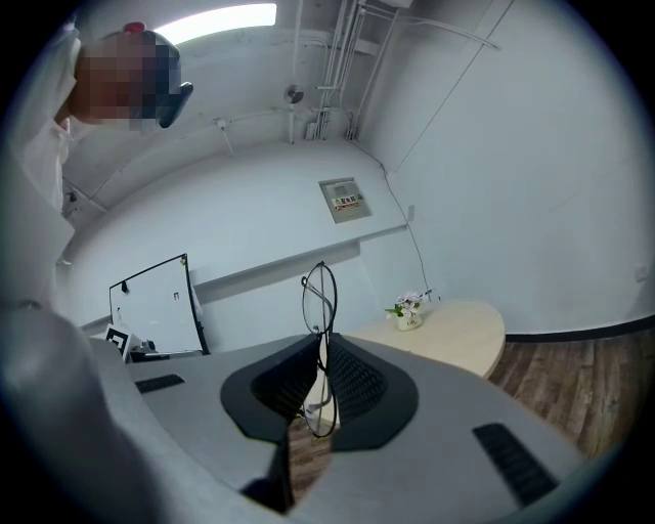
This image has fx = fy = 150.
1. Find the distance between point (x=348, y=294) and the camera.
1.53 meters
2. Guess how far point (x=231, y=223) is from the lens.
1.37 meters
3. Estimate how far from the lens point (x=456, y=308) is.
0.65 meters
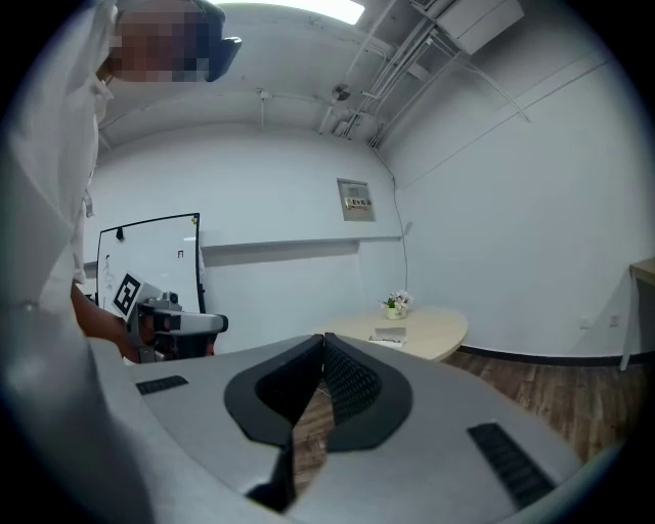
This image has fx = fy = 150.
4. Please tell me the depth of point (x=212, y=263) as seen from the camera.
1.30 meters
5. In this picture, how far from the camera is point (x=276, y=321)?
1.43 meters
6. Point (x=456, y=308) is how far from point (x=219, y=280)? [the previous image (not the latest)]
1.78 meters
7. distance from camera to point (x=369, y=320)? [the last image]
1.03 meters
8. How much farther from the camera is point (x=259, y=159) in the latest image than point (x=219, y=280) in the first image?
0.23 meters
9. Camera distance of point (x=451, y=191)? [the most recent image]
1.35 meters
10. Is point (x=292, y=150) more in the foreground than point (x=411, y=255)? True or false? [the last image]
true
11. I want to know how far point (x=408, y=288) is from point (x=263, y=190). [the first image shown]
1.91 meters
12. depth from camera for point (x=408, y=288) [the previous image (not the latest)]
1.55 meters
